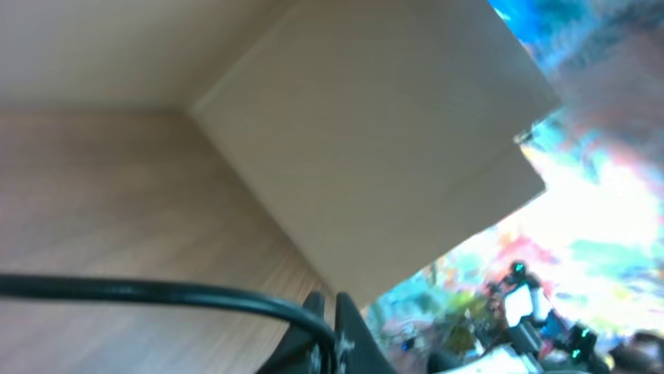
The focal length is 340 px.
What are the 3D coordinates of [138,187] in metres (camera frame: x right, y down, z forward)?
(-0.369, -0.001, 0.636)

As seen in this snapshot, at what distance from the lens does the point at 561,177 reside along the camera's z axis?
2010 millimetres

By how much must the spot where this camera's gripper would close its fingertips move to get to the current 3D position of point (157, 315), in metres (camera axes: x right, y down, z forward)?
(-0.268, 0.161, 0.416)

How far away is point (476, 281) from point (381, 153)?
1.803 metres

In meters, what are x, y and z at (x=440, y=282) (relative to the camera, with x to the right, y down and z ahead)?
(0.755, 0.659, 2.360)

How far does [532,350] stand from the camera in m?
0.338

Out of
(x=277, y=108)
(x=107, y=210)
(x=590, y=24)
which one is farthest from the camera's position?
(x=590, y=24)

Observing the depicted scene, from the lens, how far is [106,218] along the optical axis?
540 mm

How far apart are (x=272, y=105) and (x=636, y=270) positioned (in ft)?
7.730

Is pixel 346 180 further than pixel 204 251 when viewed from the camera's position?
Yes

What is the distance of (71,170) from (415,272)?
0.808 m

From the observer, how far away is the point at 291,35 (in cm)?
85.7

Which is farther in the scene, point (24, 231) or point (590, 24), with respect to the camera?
point (590, 24)

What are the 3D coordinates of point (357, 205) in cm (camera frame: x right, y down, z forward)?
(6.7, 4.7, 92.3)

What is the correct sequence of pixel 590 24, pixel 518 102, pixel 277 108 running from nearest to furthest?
pixel 518 102
pixel 277 108
pixel 590 24

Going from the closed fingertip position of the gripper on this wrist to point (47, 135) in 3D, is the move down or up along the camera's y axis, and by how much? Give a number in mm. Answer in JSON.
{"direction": "up", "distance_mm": 119}

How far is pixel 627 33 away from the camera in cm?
182.3

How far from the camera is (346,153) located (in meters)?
0.898

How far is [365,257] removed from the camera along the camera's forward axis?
3.123 feet

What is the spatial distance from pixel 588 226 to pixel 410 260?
1.729m

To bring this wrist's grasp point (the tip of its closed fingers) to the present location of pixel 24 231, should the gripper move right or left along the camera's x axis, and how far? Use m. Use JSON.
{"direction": "left", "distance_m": 0.401}

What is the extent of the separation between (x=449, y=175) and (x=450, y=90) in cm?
20.7

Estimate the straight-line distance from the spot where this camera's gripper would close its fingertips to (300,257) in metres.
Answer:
0.886

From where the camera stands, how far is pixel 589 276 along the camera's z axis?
81.39 inches

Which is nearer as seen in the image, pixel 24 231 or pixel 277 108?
pixel 24 231

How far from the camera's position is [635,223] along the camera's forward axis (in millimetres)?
1943

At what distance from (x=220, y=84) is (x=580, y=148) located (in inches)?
80.27
